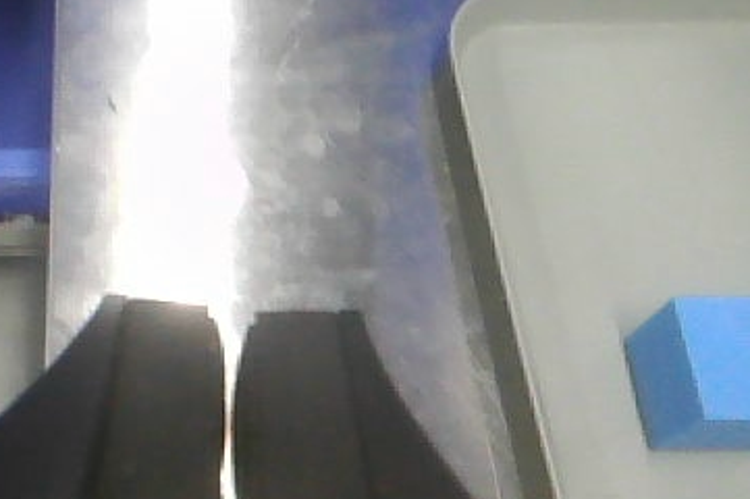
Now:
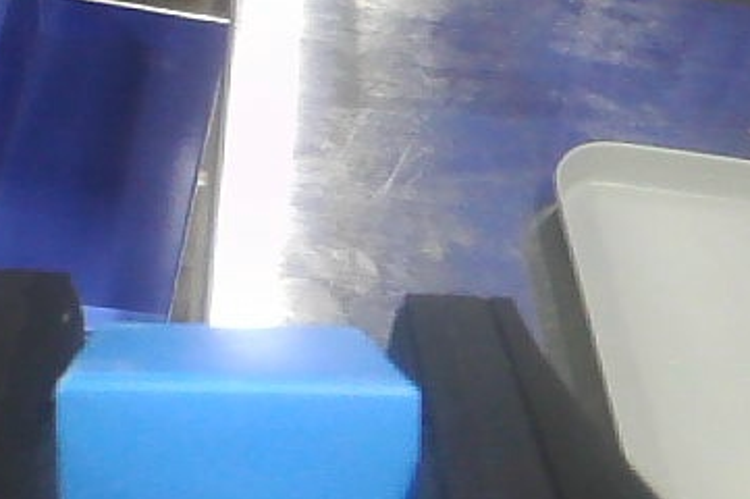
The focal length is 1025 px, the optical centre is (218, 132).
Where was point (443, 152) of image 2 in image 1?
[323, 14]
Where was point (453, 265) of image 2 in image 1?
[337, 160]
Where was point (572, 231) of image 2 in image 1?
[467, 106]
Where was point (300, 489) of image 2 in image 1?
out of view
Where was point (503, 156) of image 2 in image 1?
[393, 8]
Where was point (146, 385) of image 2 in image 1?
out of view
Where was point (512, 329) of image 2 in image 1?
on the gripper
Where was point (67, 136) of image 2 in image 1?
out of view
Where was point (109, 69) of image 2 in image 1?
out of view
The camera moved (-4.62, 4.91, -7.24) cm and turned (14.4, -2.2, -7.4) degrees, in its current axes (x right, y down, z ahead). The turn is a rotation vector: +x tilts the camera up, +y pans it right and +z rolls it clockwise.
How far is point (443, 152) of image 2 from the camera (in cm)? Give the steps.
In image 1: (323, 14)
Lens distortion: small
Corrected for the turn = (323, 14) rotated by (-14.4, 2.2, 7.4) degrees = (361, 290)
Disparity in y = 290 − 152 = 138 px
Pixels from centre = 290 − 132 = 158 px
Depth = (focal length × move down − pixels from centre × move ahead) ÷ disparity = (1025 × 4.91 − 158 × (-7.24)) ÷ 138 = (5032.75 − (-1143.92)) ÷ 138 = 6176.67 ÷ 138 = 44.8 cm
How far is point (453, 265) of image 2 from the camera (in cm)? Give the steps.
In image 1: (337, 160)
Lens distortion: small
Corrected for the turn = (337, 160) rotated by (-14.4, 2.2, 7.4) degrees = (361, 444)
Disparity in y = 444 − 265 = 179 px
Pixels from centre = 444 − 132 = 312 px
Depth = (focal length × move down − pixels from centre × move ahead) ÷ disparity = (1025 × 4.91 − 312 × (-7.24)) ÷ 179 = (5032.75 − (-2258.88)) ÷ 179 = 7291.63 ÷ 179 = 40.7 cm
